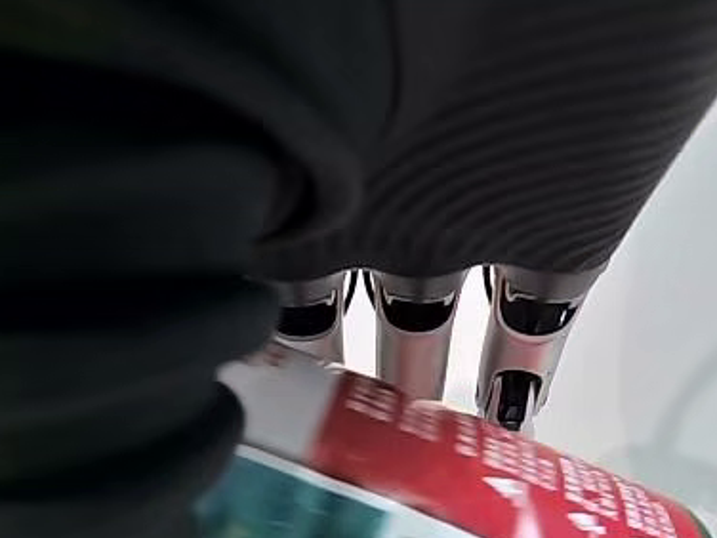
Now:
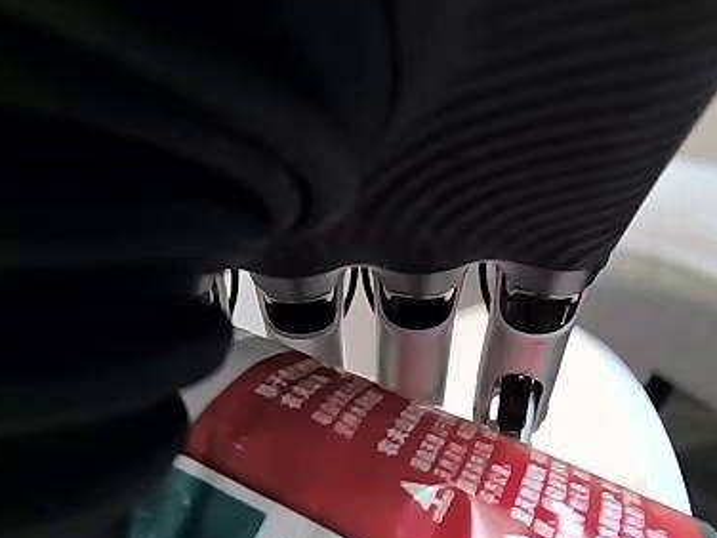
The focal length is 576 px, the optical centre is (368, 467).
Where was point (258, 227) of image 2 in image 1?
on the gripper
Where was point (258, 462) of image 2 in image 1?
moved
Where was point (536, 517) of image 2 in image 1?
moved
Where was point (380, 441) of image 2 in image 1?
moved
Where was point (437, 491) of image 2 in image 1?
moved
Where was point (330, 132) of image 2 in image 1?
on the gripper
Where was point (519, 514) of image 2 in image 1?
moved
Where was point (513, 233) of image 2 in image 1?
on the gripper
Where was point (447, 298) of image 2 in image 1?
on the gripper
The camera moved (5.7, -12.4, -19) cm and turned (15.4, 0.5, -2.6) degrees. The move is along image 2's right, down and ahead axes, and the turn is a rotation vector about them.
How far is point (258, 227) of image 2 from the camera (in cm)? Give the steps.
Match in image 1: it moves with the camera, so can't triangulate
Depth by eye ≈ 5.5 cm
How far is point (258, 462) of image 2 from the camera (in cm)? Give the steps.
Match in image 1: it moved, so can't triangulate
Depth by eye ≈ 8.3 cm
